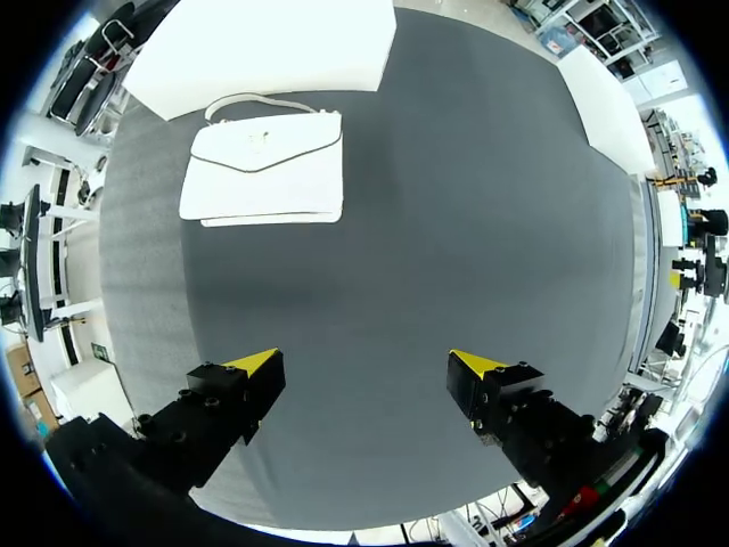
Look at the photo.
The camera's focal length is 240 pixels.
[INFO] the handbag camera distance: 9.1 inches
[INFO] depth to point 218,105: 10.4 inches
